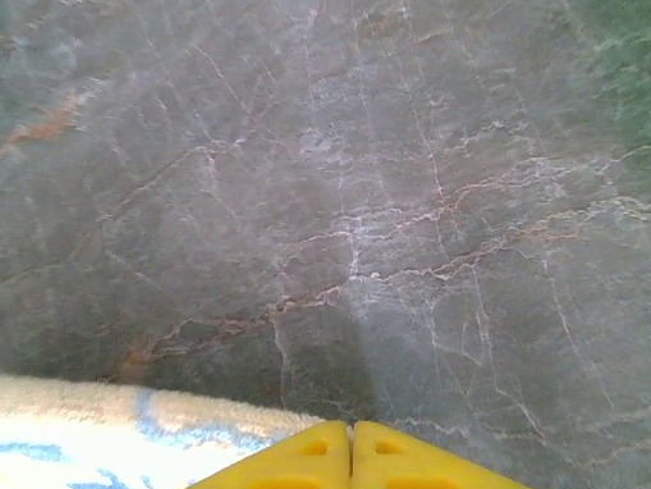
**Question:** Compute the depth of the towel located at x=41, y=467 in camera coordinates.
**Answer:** 17.1 cm

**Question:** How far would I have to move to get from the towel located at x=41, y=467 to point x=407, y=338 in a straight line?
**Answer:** 13.1 cm

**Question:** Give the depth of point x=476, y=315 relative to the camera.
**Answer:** 15.6 cm

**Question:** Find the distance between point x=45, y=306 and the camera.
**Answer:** 20.4 cm

